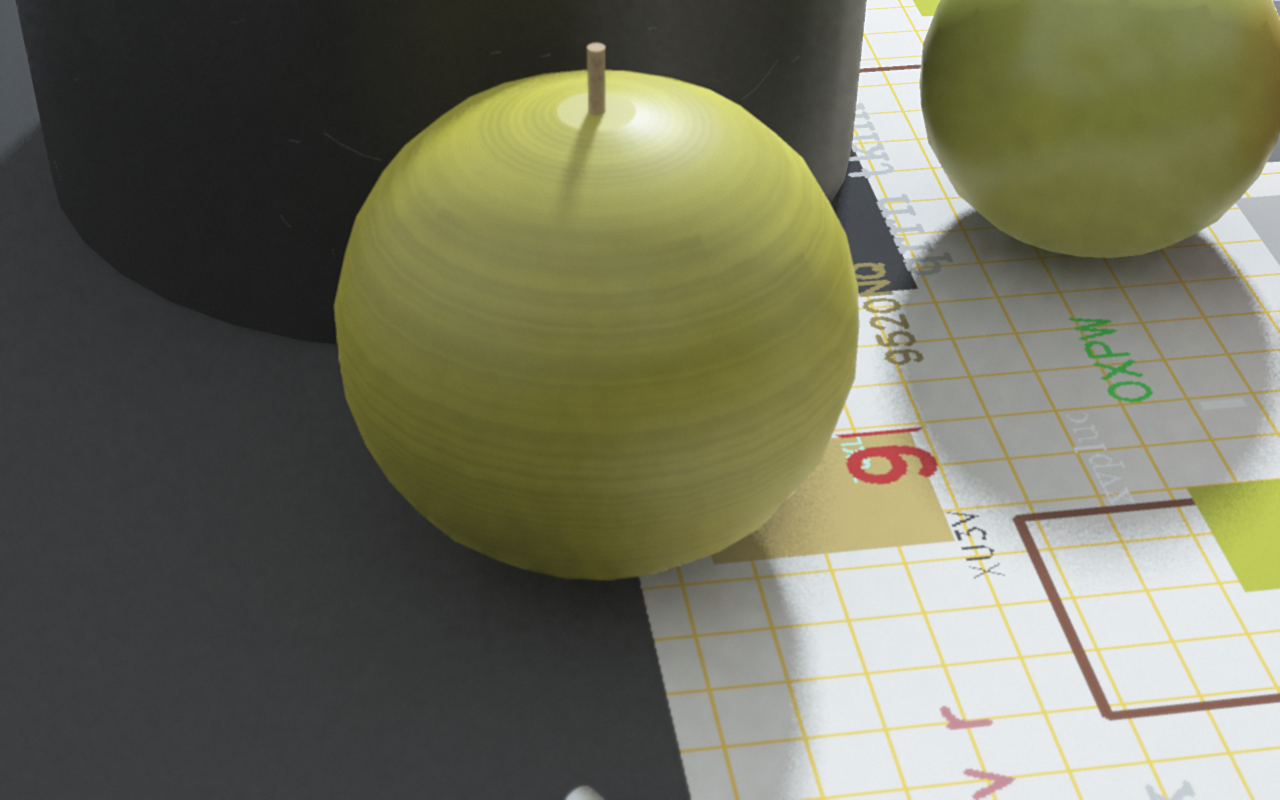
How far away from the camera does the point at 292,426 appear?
0.384 metres

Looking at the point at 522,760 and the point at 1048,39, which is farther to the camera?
the point at 1048,39

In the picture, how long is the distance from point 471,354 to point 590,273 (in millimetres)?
20

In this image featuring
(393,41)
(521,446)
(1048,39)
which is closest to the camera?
(521,446)

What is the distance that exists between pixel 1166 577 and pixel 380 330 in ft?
0.426

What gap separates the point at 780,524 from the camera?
0.363 meters

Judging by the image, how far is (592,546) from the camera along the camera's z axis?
0.321 meters

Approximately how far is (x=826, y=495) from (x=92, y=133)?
148mm

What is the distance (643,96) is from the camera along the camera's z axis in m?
0.327

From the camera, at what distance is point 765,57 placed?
39.4 cm

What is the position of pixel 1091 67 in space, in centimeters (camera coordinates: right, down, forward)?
(7.8, -5.7, 38.7)

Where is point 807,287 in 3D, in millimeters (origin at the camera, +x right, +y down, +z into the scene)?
(24, -16, 319)

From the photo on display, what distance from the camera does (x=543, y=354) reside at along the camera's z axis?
30.5 cm

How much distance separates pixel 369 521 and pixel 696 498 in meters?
0.070

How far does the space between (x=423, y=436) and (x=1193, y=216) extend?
16.0 cm

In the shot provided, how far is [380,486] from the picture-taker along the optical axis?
14.59 inches

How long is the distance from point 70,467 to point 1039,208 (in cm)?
17.5

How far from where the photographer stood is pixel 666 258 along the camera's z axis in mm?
307

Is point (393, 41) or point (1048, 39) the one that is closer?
point (393, 41)

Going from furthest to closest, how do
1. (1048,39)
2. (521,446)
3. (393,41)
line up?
(1048,39), (393,41), (521,446)

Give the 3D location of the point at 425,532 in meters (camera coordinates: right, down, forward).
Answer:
(-0.034, 0.021, 0.361)

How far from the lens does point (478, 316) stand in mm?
307
